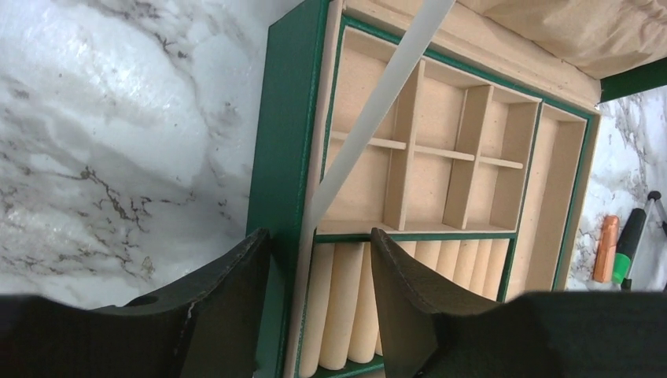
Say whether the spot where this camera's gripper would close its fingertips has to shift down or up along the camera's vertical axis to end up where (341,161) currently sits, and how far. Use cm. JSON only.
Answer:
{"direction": "up", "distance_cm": 3.0}

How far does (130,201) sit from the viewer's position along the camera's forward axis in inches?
6.02

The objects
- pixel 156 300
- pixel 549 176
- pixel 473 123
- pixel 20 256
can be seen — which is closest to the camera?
pixel 156 300

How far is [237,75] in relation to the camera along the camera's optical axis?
0.168 meters

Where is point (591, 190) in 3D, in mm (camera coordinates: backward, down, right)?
(-389, -2, 294)

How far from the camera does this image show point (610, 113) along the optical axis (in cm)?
38.3

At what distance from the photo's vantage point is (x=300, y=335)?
14.1 centimetres

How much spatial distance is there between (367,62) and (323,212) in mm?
77

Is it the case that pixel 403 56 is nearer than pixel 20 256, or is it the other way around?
pixel 403 56

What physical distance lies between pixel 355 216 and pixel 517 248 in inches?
5.23

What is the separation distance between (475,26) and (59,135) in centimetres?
19.8

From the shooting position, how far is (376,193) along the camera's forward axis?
0.175 metres

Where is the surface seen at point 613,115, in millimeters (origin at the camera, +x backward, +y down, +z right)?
(-387, -89, 318)

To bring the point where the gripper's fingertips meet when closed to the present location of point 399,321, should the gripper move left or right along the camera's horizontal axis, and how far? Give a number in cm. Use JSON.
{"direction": "right", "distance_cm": 2.3}

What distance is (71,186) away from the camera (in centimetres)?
14.1

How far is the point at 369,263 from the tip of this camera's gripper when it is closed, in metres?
0.029

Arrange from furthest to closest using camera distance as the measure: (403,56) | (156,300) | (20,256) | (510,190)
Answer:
(510,190)
(20,256)
(403,56)
(156,300)

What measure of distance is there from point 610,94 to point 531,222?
0.367 feet

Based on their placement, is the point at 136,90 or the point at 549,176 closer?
the point at 136,90

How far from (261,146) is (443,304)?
12.6 centimetres

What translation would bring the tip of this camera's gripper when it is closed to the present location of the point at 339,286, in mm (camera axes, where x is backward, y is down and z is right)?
(-5, 23, 8)

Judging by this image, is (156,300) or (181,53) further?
(181,53)

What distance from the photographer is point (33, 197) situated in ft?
0.444

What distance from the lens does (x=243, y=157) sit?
0.177 m

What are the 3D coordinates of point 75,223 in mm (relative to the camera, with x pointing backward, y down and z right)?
(-144, 13, -112)

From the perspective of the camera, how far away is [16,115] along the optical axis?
0.423 ft

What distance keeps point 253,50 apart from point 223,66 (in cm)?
1.8
